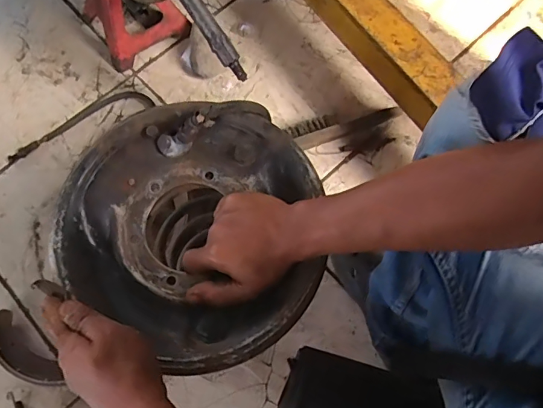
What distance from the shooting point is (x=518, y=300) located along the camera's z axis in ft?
1.239

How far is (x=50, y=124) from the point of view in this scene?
0.825 metres

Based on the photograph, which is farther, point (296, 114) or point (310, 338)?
point (296, 114)

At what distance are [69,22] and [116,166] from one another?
58.3 centimetres

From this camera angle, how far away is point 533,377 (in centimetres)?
35.9

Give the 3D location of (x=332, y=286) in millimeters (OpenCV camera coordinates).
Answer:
(100, 135, 730)

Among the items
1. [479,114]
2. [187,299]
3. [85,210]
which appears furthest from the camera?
[85,210]

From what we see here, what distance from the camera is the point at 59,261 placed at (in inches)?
16.90

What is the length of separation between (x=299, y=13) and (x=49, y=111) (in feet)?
1.706

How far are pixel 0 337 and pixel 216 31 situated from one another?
0.557 m

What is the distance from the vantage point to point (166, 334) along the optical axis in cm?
42.0

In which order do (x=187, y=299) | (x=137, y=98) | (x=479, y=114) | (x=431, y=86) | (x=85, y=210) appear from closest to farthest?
(x=479, y=114), (x=187, y=299), (x=85, y=210), (x=431, y=86), (x=137, y=98)

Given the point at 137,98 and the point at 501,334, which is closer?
the point at 501,334

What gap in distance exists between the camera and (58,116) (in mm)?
828

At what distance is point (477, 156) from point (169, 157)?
0.298 metres

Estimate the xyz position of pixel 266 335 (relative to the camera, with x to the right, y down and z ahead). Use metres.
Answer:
(-0.004, 0.120, 0.409)

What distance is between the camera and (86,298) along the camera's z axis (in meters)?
0.418

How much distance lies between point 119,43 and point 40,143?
233 millimetres

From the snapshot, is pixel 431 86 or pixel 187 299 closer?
pixel 187 299

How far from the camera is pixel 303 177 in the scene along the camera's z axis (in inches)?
18.03

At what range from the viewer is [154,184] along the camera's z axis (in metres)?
0.462

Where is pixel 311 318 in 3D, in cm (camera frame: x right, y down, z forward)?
(6.5, 18.5, 72.4)

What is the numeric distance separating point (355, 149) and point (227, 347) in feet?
1.666
